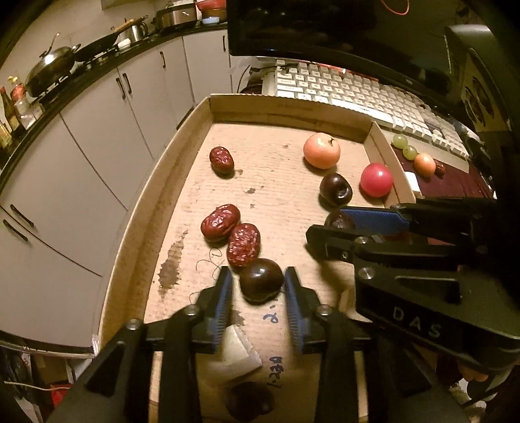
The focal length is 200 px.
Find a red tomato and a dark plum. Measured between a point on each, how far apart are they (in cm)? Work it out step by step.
Red tomato: at (376, 179), depth ≈ 15.2 cm
Dark plum: at (261, 279), depth ≈ 10.9 cm
Offset across the image ≈ 12.3 cm
Depth offset = 15.2 - 10.9 = 4.3 cm
Total distance = √(offset across the image² + depth offset²) = √(12.3² + 4.3²) = 13.0 cm
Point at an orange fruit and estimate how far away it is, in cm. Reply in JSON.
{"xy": [321, 150], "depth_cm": 16.2}
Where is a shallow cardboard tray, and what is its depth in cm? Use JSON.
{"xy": [182, 137], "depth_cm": 16.5}
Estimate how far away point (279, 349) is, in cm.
10.6
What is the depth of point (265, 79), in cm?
26.4
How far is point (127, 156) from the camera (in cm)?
84.1
